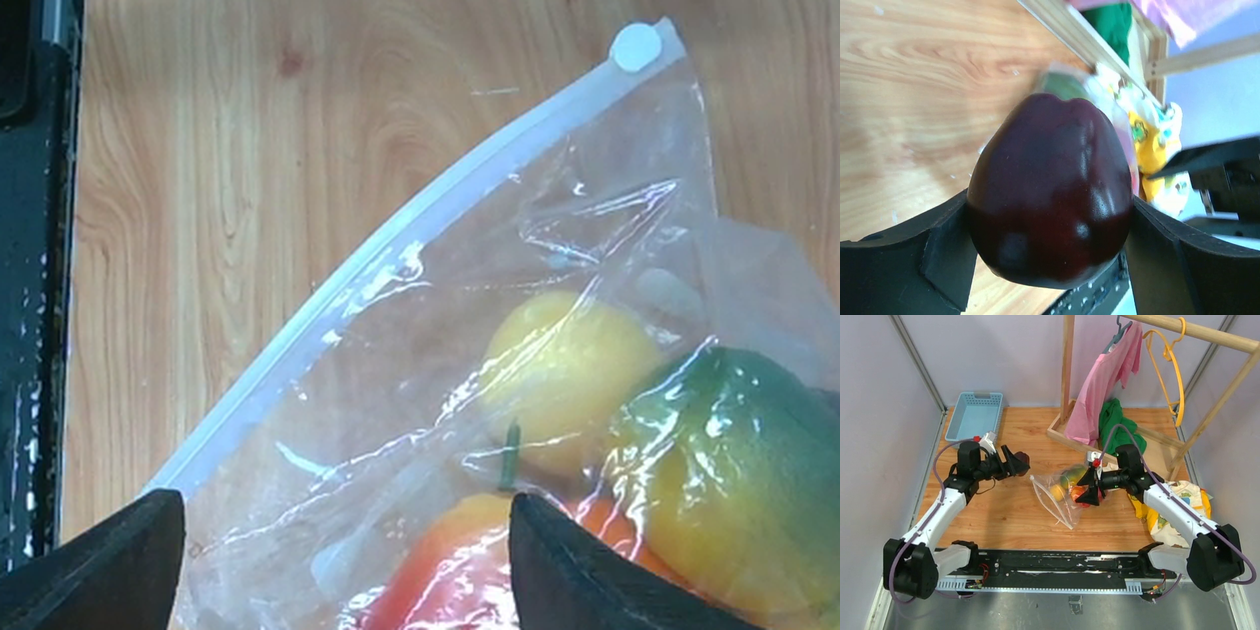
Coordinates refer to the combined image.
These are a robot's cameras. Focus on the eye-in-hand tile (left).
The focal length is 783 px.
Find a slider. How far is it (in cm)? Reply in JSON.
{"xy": [634, 49], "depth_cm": 25.3}
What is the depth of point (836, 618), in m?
0.211
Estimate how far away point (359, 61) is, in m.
0.386
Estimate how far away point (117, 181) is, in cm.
38.7
